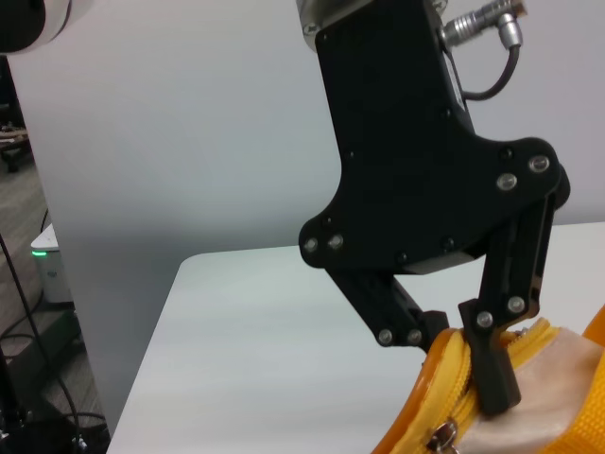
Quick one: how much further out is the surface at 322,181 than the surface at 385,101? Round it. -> Approx. 22 in
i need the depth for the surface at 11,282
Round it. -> Approx. 88 in
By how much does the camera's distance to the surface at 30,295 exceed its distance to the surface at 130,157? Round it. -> Approx. 55 in
